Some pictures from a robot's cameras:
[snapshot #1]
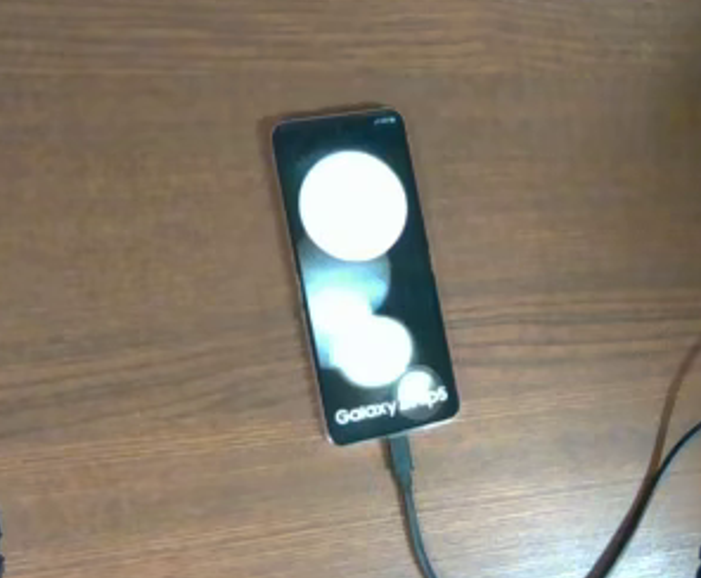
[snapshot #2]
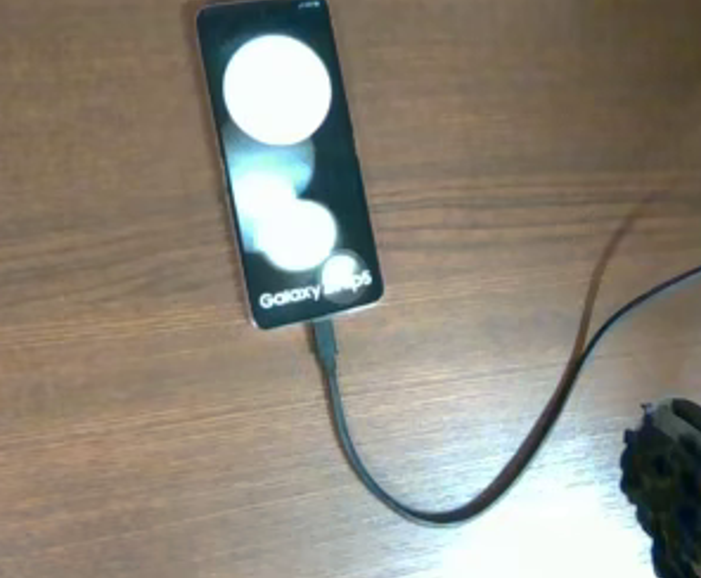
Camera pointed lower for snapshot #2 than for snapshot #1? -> yes
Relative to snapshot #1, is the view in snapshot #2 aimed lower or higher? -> lower
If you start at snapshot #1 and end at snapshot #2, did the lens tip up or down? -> down
